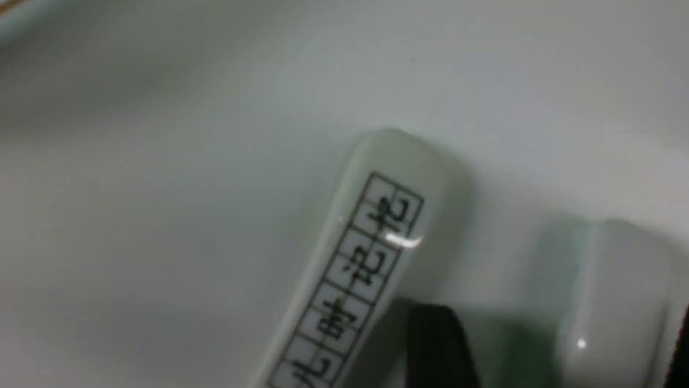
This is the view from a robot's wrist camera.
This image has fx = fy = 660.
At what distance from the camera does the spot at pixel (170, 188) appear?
11.9 centimeters

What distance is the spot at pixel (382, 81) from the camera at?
12.3 centimeters

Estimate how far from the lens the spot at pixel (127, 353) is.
11.9 centimeters

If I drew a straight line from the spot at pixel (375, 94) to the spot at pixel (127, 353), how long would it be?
6.5 centimeters

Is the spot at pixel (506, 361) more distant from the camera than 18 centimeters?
no

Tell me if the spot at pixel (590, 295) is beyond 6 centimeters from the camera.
yes

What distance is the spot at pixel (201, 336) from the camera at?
12.1 centimeters

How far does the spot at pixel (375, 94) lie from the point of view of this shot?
12.3 centimeters

